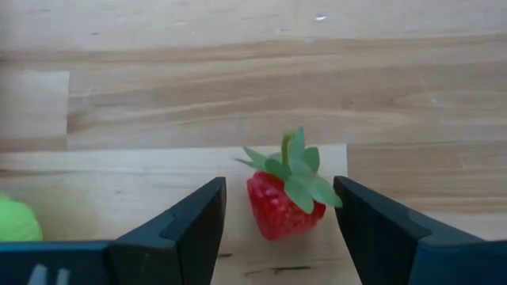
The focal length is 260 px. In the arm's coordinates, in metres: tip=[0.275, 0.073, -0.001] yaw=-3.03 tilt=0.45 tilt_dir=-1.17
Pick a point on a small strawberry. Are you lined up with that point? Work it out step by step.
Small strawberry: at (289, 193)
Spot straight below the gripper: (283, 187)
Gap right in the picture ≈ 0.003 m
Gap up in the picture ≈ 0.000 m
Picture right, in the arm's axes = (cos(yaw), sin(yaw)) = (cos(-3.03), sin(-3.03)) = (-0.994, -0.111)
Picture up, in the arm's axes = (-sin(yaw), cos(yaw)) = (0.111, -0.994)
Move = gap right × picture right + gap up × picture up = 0.003 × (-0.994, -0.111) + 0.000 × (0.111, -0.994) = (-0.003, 0.000) m
New position = tip + move = (0.275, 0.073) + (-0.003, 0.000) = (0.272, 0.073) m
Distance to move = √((-0.003)² + 0.000²) = 0.003 m
Lined up (within 0.02 m)? 0.003 < 0.02, so yes
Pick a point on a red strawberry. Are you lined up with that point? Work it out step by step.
Red strawberry: at (282, 218)
Spot straight below the gripper: (283, 187)
Gap right in the picture ≈ 0.000 m
Gap up in the picture ≈ -0.010 m
Picture right, in the arm's axes = (cos(yaw), sin(yaw)) = (cos(-3.03), sin(-3.03)) = (-0.994, -0.111)
Picture up, in the arm's axes = (-sin(yaw), cos(yaw)) = (0.111, -0.994)
Move = gap right × picture right + gap up × picture up = 0.000 × (-0.994, -0.111) + (-0.010) × (0.111, -0.994) = (-0.001, 0.010) m
New position = tip + move = (0.275, 0.073) + (-0.001, 0.010) = (0.274, 0.083) m
Distance to move = √((-0.001)² + 0.010²) = 0.010 m
Lined up (within 0.02 m)? 0.010 < 0.02, so yes
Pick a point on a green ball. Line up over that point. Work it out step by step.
Green ball: at (20, 228)
Spot straight below the gripper: (283, 187)
Gap right in the picture ≈ -0.113 m
Gap up in the picture ≈ -0.019 m
Picture right, in the arm's axes = (cos(yaw), sin(yaw)) = (cos(-3.03), sin(-3.03)) = (-0.994, -0.111)
Picture up, in the arm's axes = (-sin(yaw), cos(yaw)) = (0.111, -0.994)
Move = gap right × picture right + gap up × picture up = -0.113 × (-0.994, -0.111) + (-0.019) × (0.111, -0.994) = (0.110, 0.031) m
New position = tip + move = (0.275, 0.073) + (0.110, 0.031) = (0.385, 0.104) m
Distance to move = √(0.110² + 0.031²) = 0.114 m
Lined up already (within 0.02 m)? 0.114 ≥ 0.02, so no
